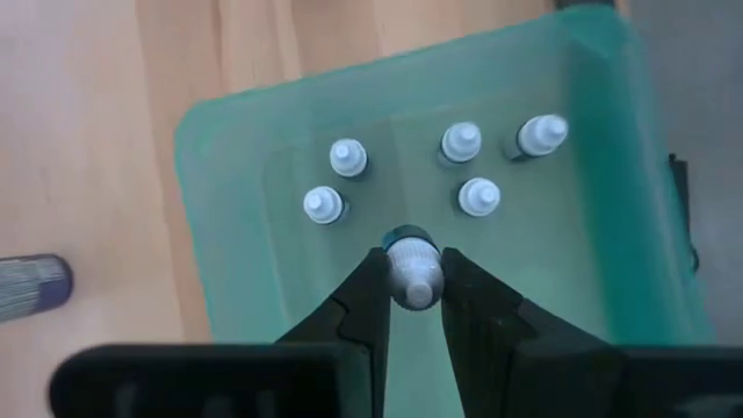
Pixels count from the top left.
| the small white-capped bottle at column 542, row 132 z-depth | 16.5 centimeters |
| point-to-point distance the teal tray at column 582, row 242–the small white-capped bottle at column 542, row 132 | 7.2 centimeters |
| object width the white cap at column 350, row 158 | 1.8 centimeters |
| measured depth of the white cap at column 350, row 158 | 17.1 centimeters |
